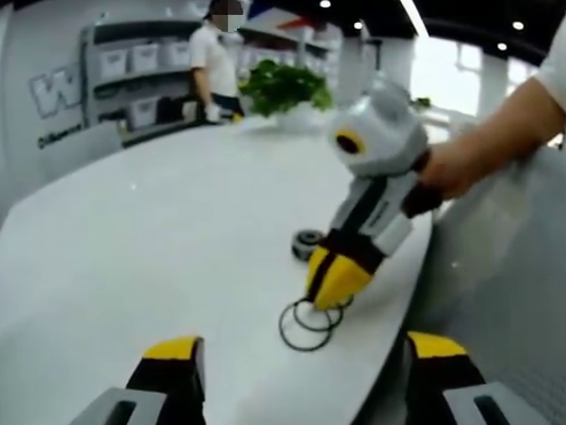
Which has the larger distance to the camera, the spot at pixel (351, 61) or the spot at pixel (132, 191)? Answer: spot at pixel (351, 61)
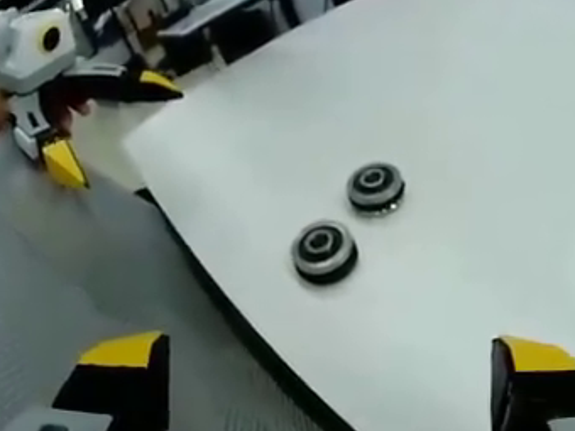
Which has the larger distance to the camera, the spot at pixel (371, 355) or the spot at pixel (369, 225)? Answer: spot at pixel (369, 225)
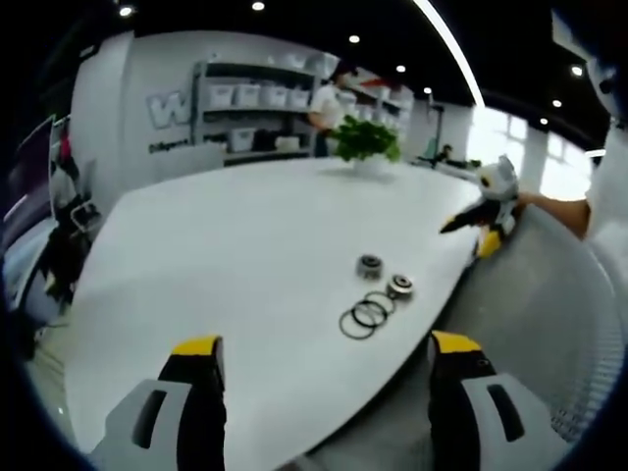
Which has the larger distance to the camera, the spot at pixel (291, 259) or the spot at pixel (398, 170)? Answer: spot at pixel (398, 170)
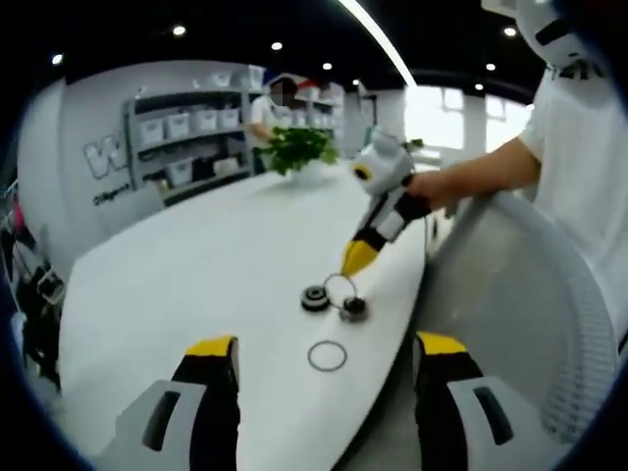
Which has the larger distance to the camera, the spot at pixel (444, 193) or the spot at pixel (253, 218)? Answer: spot at pixel (253, 218)
